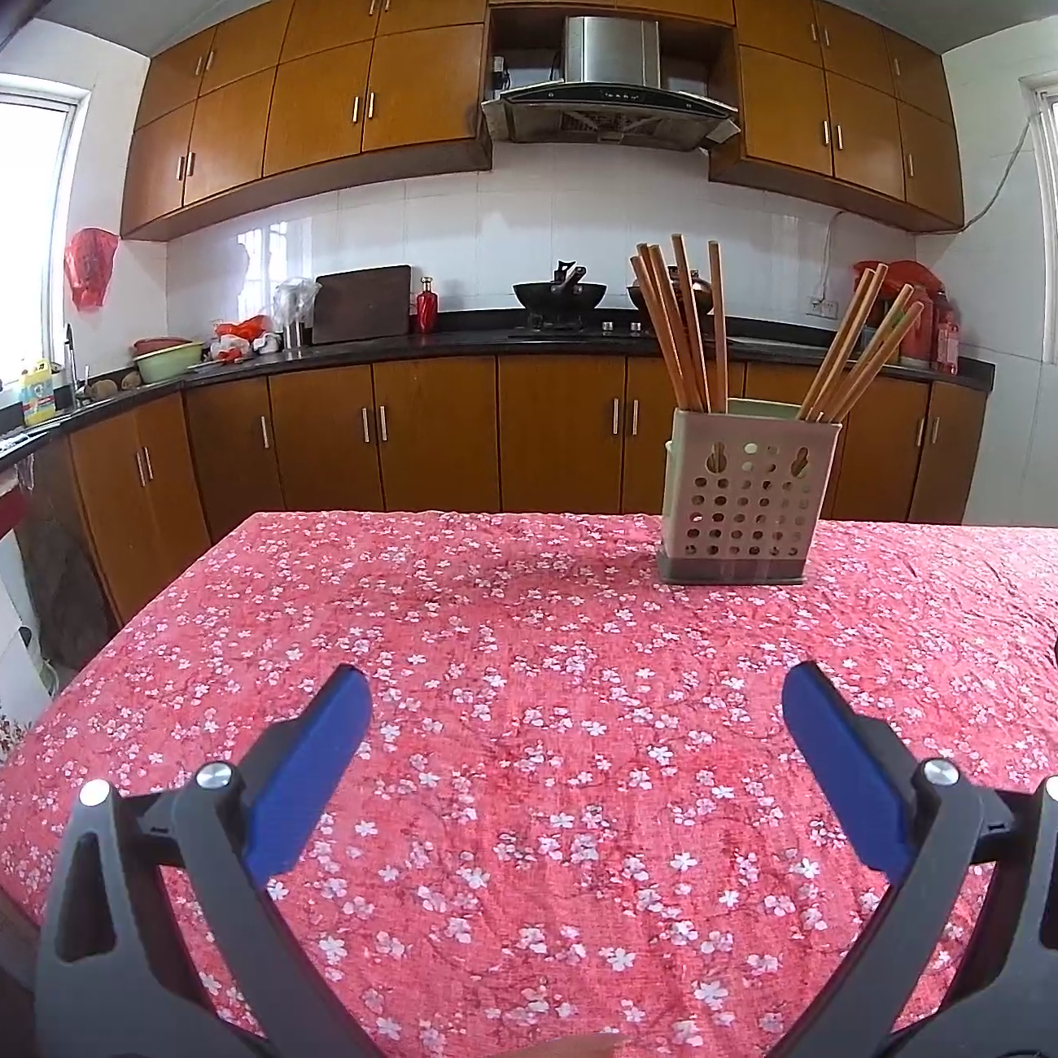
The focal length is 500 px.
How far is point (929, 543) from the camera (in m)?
0.496
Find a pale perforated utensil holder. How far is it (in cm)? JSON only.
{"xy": [749, 472], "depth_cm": 36.6}
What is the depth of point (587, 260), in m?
1.795
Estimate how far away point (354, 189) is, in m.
1.576
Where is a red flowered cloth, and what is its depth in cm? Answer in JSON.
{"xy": [573, 828], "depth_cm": 20.0}
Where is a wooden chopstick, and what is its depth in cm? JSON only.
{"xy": [831, 373], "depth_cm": 33.0}
